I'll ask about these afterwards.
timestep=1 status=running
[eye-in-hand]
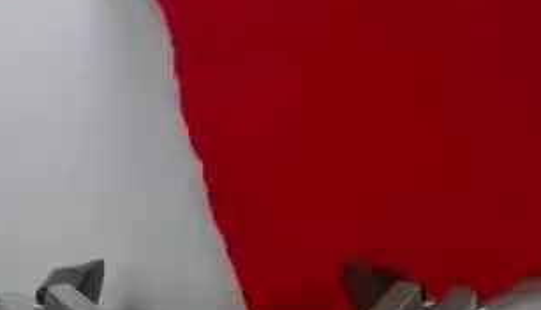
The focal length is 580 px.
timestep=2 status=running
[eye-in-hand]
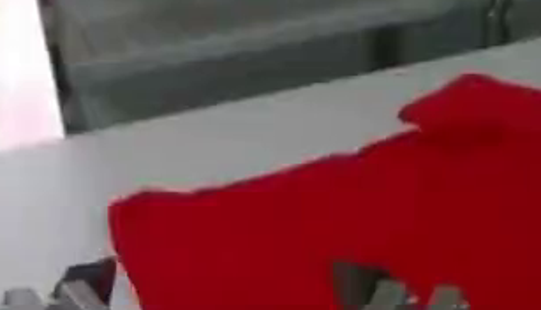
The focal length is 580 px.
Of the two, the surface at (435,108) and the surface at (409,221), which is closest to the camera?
the surface at (409,221)
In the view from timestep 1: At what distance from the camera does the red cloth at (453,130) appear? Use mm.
approximately 365 millimeters
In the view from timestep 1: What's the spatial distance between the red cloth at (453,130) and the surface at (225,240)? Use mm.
approximately 170 millimeters
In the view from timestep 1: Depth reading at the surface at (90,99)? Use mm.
approximately 376 millimeters
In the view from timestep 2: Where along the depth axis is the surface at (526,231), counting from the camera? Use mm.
approximately 424 millimeters
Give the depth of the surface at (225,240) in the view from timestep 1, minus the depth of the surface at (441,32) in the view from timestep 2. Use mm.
-1477 millimeters
